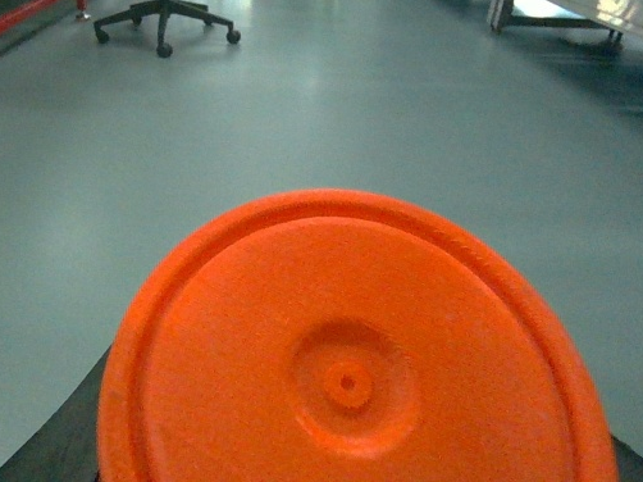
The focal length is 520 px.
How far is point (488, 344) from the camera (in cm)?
6.9
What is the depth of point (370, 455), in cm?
6.9
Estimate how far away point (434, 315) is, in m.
0.070
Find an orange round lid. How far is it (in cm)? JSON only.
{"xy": [327, 335], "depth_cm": 7.2}
